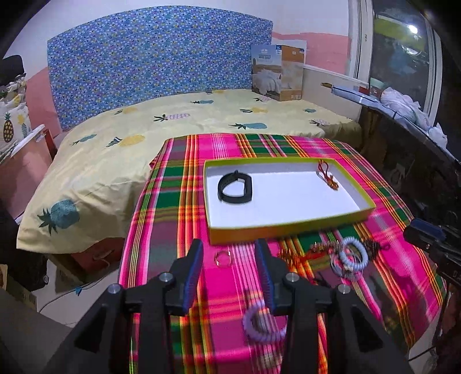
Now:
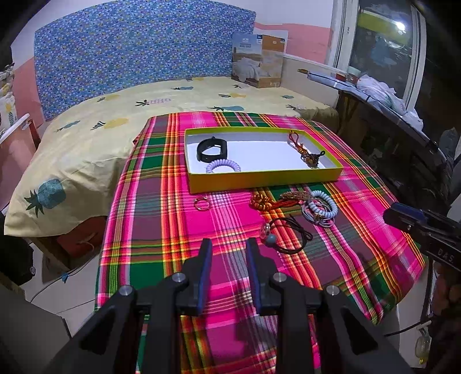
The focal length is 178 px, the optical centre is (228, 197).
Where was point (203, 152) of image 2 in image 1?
[224, 189]
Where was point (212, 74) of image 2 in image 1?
[232, 87]
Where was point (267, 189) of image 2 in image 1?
[295, 238]
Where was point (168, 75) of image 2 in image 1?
[187, 88]
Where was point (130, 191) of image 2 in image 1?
[144, 236]
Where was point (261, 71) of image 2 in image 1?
[282, 83]
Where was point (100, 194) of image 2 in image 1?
[116, 218]
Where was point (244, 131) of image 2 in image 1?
[271, 162]
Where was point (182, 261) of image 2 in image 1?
[200, 325]
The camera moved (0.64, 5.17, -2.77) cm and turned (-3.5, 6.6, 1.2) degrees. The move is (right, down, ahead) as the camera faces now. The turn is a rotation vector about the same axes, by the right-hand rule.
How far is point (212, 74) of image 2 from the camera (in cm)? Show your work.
Same point in image 1: (232, 87)
Lens distortion: too large to triangulate
Estimated depth ~ 136.2 cm
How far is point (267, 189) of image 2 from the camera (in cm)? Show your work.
Same point in image 1: (295, 238)
Lens distortion: too large to triangulate
Estimated depth ~ 26.4 cm
